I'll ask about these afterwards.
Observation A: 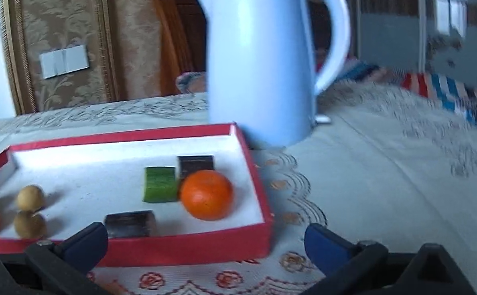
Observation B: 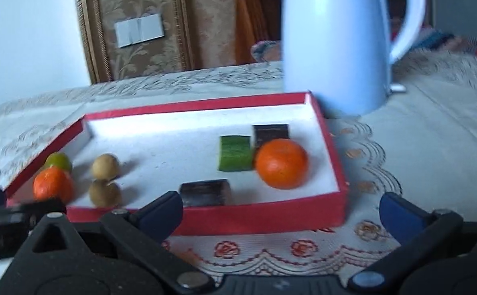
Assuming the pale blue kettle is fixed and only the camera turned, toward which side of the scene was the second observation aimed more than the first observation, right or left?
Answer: left
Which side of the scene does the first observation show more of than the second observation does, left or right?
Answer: right
